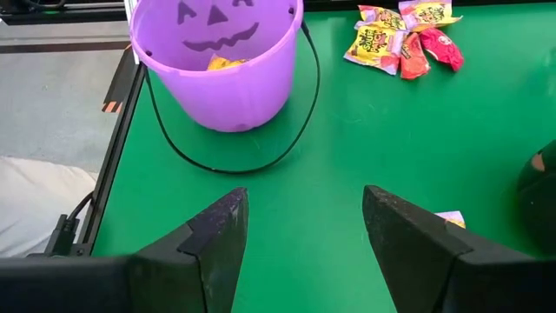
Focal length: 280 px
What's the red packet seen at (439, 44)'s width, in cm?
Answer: About 3.3 cm.
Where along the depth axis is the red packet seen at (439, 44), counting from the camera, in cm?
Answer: About 39.9 cm.
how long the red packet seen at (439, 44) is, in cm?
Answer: About 7.5 cm.
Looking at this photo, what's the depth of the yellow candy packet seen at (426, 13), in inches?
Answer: About 17.2 in.
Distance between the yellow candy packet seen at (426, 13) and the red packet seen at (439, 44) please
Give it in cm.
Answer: About 7.4 cm.
